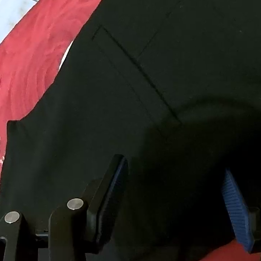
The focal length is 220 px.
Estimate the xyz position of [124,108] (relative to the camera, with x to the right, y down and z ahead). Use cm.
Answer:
(-0.4, -1.4, 14.4)

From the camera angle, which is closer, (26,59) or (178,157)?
(178,157)

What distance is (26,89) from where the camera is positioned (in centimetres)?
28.5

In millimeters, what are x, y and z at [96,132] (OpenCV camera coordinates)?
(-25, 1, 162)

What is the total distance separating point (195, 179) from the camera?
11.0 cm

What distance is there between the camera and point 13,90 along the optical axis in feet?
1.054

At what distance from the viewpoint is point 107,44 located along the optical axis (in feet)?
0.496

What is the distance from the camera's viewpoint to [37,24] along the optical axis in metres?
0.323

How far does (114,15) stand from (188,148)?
107 millimetres

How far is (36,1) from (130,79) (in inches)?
37.82

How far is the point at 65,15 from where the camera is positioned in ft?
0.825

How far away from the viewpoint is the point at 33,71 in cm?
27.7

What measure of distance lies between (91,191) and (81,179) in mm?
85

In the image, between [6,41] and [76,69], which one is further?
[6,41]

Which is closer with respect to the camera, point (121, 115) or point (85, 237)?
point (85, 237)

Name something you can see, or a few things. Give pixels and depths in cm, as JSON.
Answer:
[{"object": "black pants", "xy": [209, 42], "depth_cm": 10.7}]

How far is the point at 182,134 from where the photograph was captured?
116 millimetres

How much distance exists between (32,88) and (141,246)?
23.4 centimetres
